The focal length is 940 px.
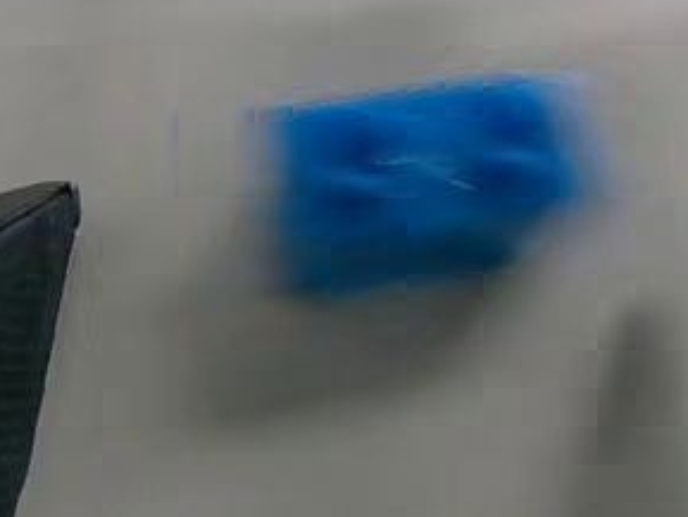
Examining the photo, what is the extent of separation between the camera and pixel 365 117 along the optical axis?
10.0 cm

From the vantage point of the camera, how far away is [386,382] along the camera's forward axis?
0.111 metres

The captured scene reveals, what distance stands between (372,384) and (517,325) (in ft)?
0.062

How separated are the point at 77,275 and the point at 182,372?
0.017 m

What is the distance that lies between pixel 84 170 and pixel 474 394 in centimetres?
5.4

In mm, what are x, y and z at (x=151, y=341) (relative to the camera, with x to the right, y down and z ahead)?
(-22, 9, 109)

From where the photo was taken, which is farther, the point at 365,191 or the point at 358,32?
the point at 358,32

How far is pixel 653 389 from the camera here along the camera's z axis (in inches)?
4.38

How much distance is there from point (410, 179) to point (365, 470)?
0.033 meters

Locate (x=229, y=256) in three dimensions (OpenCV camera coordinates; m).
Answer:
(-0.014, 0.000, 0.115)

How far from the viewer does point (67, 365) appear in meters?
0.106

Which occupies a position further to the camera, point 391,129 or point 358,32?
point 358,32

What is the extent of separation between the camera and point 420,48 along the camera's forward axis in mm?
127

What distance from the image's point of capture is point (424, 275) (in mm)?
113

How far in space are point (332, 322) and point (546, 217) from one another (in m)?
0.028

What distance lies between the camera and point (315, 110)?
0.100m

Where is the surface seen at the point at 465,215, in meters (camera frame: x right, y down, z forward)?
(0.013, -0.005, 0.100)

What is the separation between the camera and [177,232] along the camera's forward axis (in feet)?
0.375

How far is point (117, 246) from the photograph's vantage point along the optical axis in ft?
0.369
